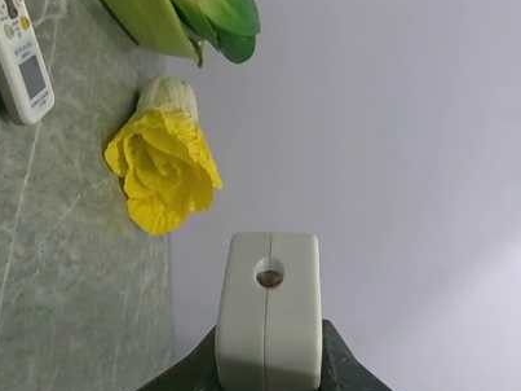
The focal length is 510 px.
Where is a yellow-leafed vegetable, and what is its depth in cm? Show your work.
Location: (162, 170)
Edges: (138, 101), (187, 215)
Size in pixels = √((187 − 138)² + (215 − 101)²) = 124 px
Physical size ≈ 15.2 cm
Distance = focal length × physical size ÷ size in pixels = 510 × 15.2 ÷ 124 = 62.5 cm
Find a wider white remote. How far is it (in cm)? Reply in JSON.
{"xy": [7, 30], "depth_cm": 31.1}
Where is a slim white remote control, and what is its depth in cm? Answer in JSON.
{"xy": [268, 379], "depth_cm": 9.3}
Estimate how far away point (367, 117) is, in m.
0.866
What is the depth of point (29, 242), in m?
0.370
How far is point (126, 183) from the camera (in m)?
0.580
